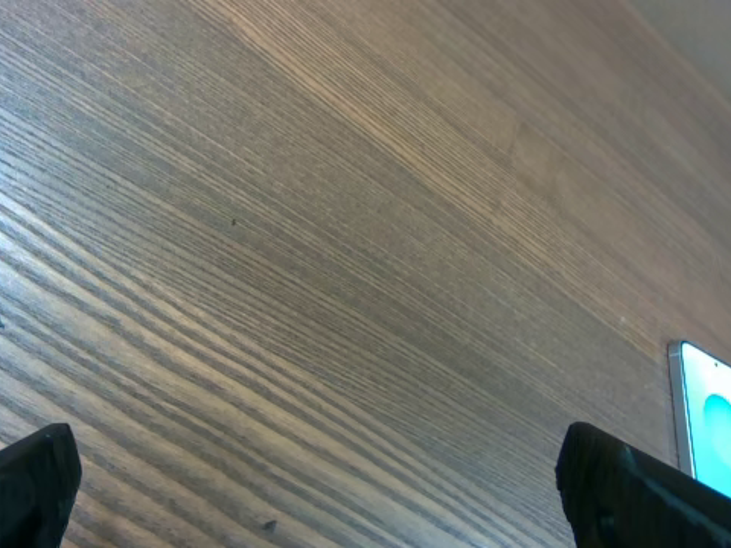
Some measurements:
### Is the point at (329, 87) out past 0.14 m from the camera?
yes

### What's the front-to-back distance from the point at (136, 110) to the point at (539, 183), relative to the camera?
approx. 0.127 m

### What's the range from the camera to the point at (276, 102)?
approx. 0.215 m

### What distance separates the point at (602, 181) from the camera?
approx. 0.346 m

